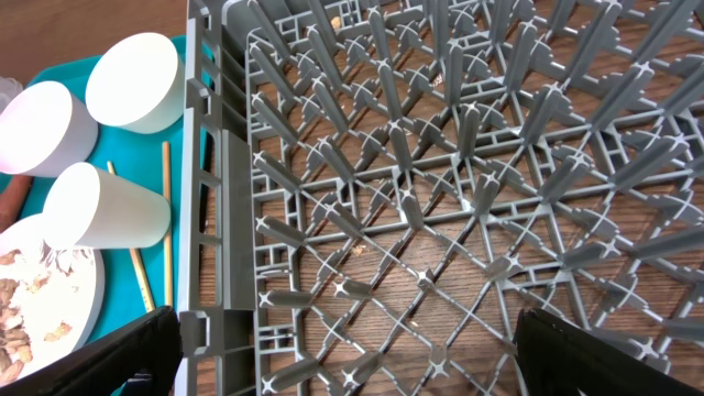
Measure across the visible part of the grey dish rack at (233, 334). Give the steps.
Actual size ~ 36.8 cm
Edge pixels: (183, 197), (695, 197)
Size in the image = 695 - 183 = 512 px
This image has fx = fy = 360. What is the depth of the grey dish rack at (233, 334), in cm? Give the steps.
Distance = focal length * actual size / size in the image = 360 * 36.8 / 512 = 25.9 cm
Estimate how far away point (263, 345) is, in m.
0.305
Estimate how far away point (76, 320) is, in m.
0.364
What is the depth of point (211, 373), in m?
0.326
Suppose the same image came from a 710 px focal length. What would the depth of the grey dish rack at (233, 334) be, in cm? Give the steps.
Distance = focal length * actual size / size in the image = 710 * 36.8 / 512 = 51.0 cm
